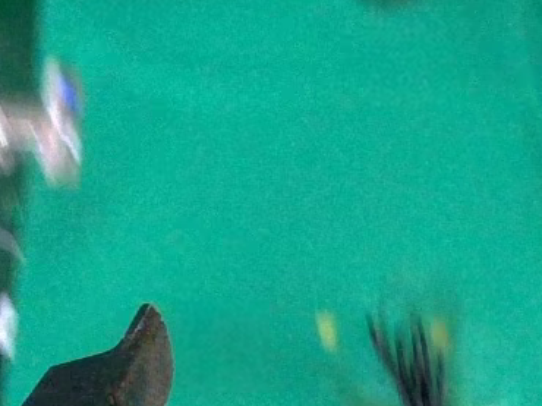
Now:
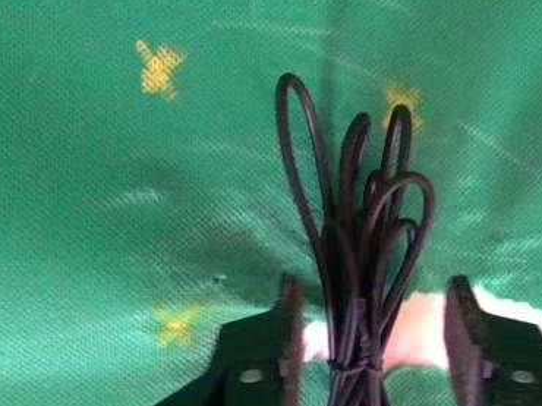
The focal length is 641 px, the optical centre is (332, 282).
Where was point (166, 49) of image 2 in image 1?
[327, 314]
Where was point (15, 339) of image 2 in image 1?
out of view
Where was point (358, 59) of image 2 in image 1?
[414, 308]
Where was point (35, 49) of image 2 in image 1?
[271, 321]
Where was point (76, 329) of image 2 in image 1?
out of view
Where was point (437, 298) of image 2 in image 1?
out of view
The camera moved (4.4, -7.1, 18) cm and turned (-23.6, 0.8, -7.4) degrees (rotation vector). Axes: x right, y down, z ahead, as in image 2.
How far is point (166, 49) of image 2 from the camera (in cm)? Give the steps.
Same point in image 1: (327, 314)
Lens distortion: small
Corrected for the turn = (327, 314) rotated by (23.6, -0.8, 7.4) degrees = (331, 38)
Parallax in x = 331 - 166 = 165 px
Pixels from centre = 331 - 332 = -1 px
Depth = (focal length * move right - pixels from centre * move ahead) / parallax = (641 * 4.4 - (-1) * 18) / 165 = (2820.4 - (-18)) / 165 = 2838.4 / 165 = 17.2 cm
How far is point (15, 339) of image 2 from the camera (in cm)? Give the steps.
Same point in image 1: out of view, so can't triangulate
Depth by eye: about 16.9 cm
